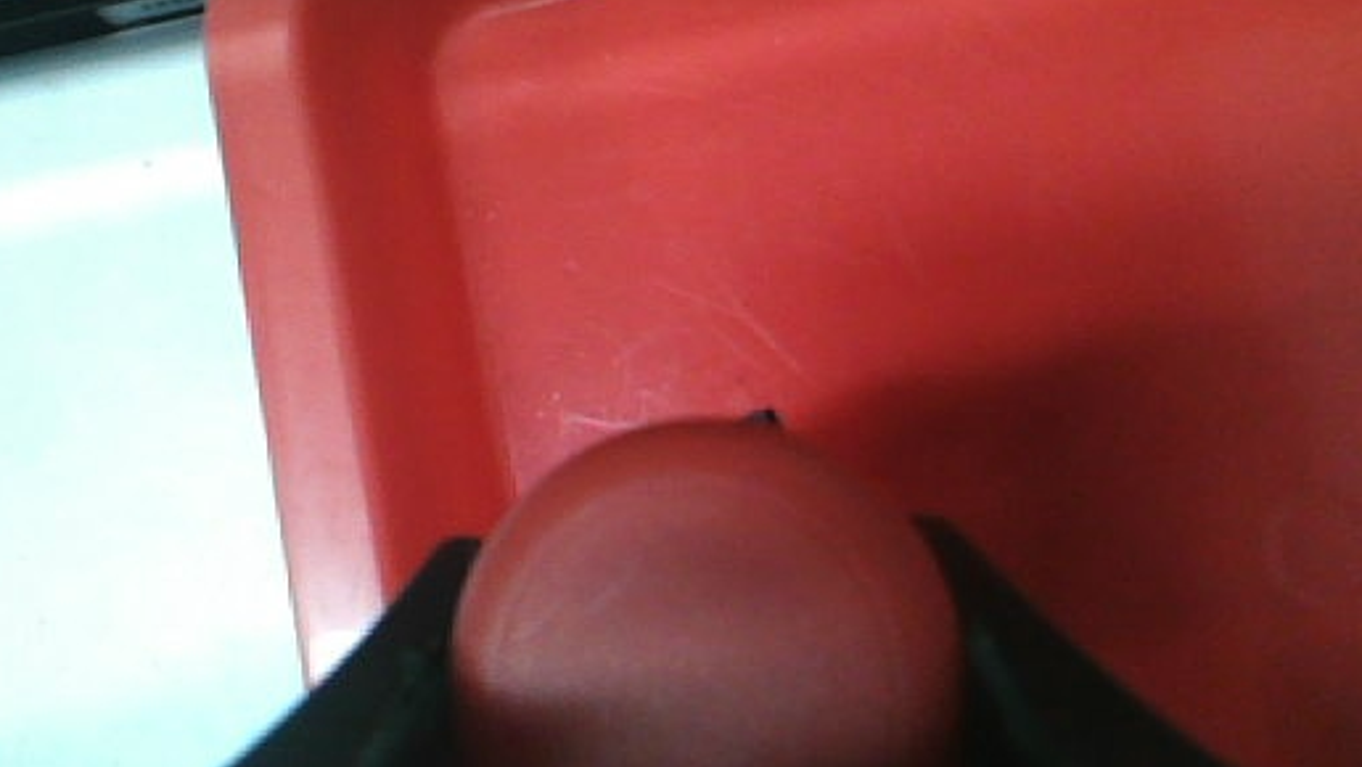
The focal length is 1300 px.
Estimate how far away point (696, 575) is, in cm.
8.6
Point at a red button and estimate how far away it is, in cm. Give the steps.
Pixel: (704, 665)
Edges: (458, 679), (961, 679)
Size in pixels = 961 - 458 = 503 px
Real size ~ 3.4 cm
Distance from the camera = focal length * real size / size in pixels = 1300 * 3.4 / 503 = 8.8 cm
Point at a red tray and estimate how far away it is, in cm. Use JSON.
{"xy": [1117, 204], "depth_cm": 19.4}
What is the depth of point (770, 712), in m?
0.084
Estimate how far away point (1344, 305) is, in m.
0.188
